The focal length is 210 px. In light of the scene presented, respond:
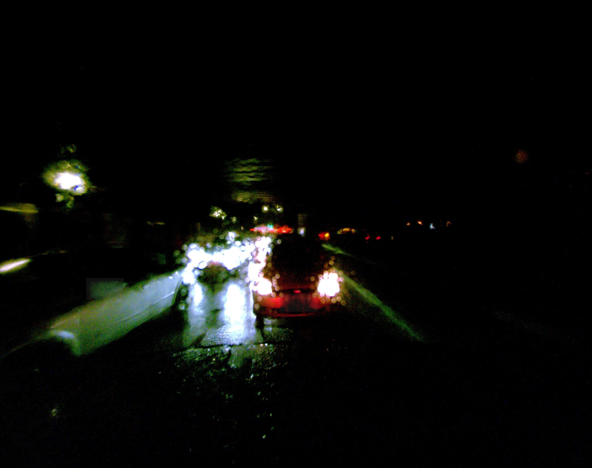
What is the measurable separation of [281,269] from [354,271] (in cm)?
395

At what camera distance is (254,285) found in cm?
372

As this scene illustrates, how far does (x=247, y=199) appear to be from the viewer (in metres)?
20.8

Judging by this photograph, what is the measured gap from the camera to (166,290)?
3.82 m

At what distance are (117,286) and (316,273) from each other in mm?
3093

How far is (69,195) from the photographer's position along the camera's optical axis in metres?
4.86

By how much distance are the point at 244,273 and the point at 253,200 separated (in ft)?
42.1

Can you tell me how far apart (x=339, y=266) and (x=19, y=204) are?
30.0ft

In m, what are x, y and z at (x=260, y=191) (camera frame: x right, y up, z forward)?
(-2.90, 3.55, 16.36)

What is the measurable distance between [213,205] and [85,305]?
22926 millimetres

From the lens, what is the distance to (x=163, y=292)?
146 inches

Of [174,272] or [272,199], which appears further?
[272,199]

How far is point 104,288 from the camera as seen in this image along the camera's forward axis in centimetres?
253

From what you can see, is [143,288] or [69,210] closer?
[143,288]

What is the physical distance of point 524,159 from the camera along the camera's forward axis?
2.76 m

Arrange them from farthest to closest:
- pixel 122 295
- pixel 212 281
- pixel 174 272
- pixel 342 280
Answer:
pixel 212 281 → pixel 342 280 → pixel 174 272 → pixel 122 295

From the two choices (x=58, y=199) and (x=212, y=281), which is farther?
(x=212, y=281)

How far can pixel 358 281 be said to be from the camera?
21.1ft

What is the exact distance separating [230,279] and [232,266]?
1.81 feet

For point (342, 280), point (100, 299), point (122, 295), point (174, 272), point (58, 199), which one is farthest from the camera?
point (342, 280)

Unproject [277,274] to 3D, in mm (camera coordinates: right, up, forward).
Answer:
(-374, -739, 4002)

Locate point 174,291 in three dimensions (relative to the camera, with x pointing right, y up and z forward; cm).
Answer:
(-239, -106, 405)

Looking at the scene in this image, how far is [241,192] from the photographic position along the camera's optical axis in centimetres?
1677
